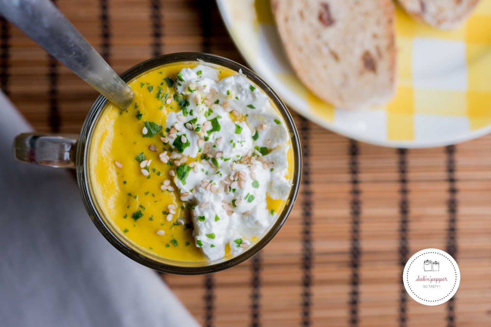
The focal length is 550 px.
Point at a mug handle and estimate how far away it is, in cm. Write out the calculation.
Pixel: (46, 149)
Opposite edges: (13, 147), (76, 151)
Size in the image = √((76 − 13)² + (151 − 147)²) = 63 px
True size ≈ 2.7 cm
Distance from the camera = focal length × true size ÷ size in the image = 550 × 2.7 ÷ 63 = 23.6 cm
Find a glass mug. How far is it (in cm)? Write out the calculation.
Pixel: (80, 162)
Opposite edges: (13, 148), (296, 189)
Size in the image = √((296 − 13)² + (189 − 148)²) = 286 px
True size ≈ 12.2 cm
Distance from the camera = focal length × true size ÷ size in the image = 550 × 12.2 ÷ 286 = 23.5 cm
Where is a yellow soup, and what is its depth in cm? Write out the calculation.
Pixel: (148, 186)
Opposite edges: (139, 76), (207, 258)
Size in the image = √((207 − 139)² + (258 − 76)²) = 194 px
True size ≈ 8.0 cm
Distance from the camera = focal length × true size ÷ size in the image = 550 × 8.0 ÷ 194 = 22.7 cm
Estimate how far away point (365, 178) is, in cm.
29.3
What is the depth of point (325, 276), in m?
0.293
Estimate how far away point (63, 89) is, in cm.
28.1
